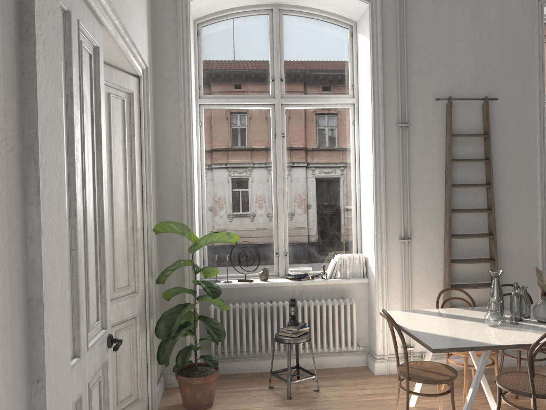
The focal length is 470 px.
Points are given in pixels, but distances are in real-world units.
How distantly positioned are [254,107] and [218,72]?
1.76ft

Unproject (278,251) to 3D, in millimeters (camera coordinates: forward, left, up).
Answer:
(5186, -56, -461)

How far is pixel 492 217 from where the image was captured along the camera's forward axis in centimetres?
479

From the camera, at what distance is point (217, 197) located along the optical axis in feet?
16.8

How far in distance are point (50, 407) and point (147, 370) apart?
2.18 m

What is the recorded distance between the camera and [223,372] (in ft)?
16.1

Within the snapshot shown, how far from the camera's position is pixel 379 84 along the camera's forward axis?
4.75 m

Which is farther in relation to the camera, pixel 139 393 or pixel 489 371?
pixel 489 371

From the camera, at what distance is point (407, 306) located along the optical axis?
482cm

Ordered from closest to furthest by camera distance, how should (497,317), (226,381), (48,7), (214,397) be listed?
(48,7)
(497,317)
(214,397)
(226,381)

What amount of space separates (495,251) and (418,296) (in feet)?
2.92

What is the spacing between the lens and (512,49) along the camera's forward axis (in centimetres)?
490

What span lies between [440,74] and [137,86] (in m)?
3.00

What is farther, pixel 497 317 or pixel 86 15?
pixel 497 317

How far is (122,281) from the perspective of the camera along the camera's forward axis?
3619mm

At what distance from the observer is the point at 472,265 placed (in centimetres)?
489

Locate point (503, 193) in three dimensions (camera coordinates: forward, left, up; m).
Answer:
(4.91, -2.39, 0.16)

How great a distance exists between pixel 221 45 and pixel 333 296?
2961 millimetres

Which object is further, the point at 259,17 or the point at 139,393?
the point at 259,17

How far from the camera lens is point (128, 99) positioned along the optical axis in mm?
3734

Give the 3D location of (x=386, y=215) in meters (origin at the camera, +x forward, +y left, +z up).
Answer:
(4.79, -1.15, -0.07)

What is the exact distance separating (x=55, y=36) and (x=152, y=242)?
2.26 metres

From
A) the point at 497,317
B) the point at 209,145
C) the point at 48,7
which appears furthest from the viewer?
the point at 209,145
